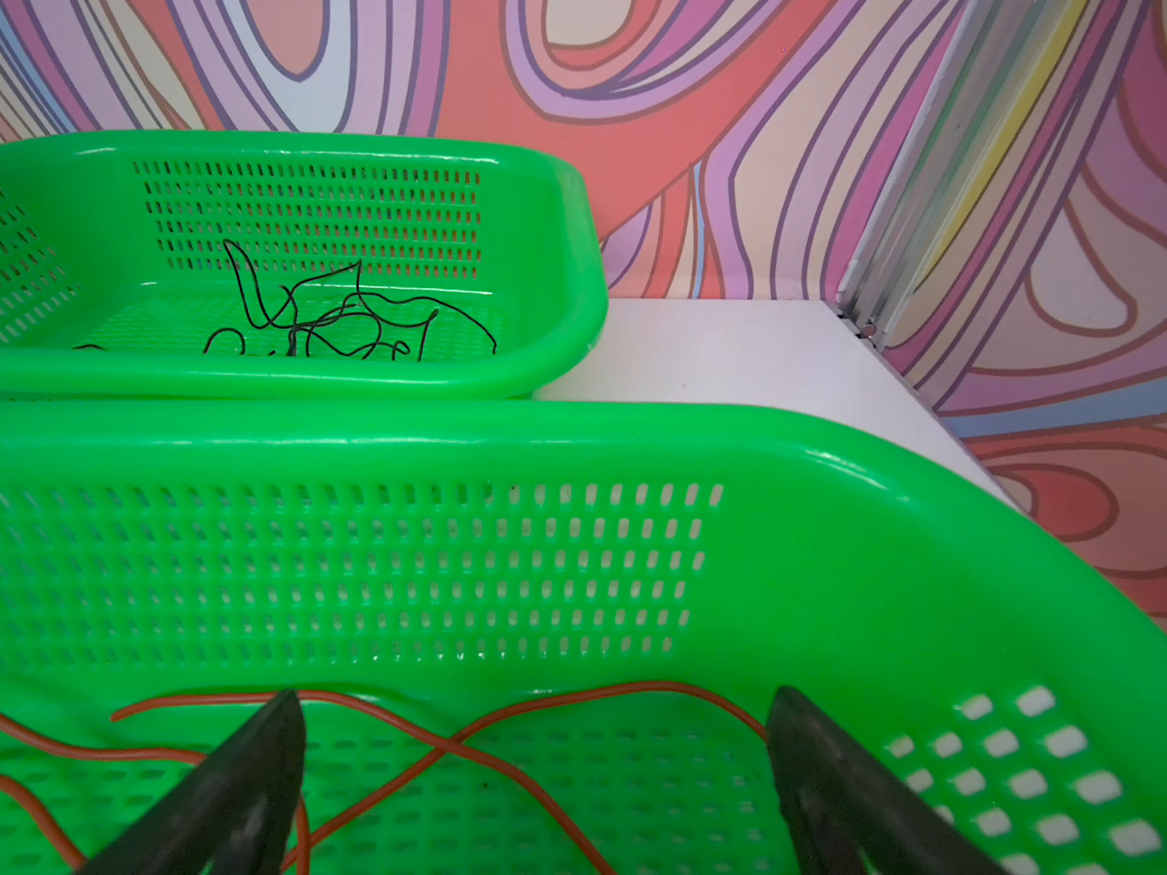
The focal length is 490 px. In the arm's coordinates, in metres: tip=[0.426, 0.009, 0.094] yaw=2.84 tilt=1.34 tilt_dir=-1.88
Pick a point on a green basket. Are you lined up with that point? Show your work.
Green basket: pixel (39, 247)
Spot straight below the gripper: (517, 830)
Gap right in the image ≈ -0.315 m
Gap up in the image ≈ 0.281 m
Image right, in the arm's axes = (cos(yaw), sin(yaw)) = (cos(2.84), sin(2.84)) = (-0.955, 0.297)
Image up, in the arm's axes = (-sin(yaw), cos(yaw)) = (-0.297, -0.955)
Move = gap right * image right + gap up * image up = -0.315 * (-0.955, 0.297) + 0.281 * (-0.297, -0.955) = (0.217, -0.362) m
New position = tip + move = (0.426, 0.009) + (0.217, -0.362) = (0.643, -0.353) m
Length of the move = sqrt(0.217^2 + (-0.362)^2) = 0.422 m
Lined up (within 0.02 m)? 0.422 >= 0.02, so no
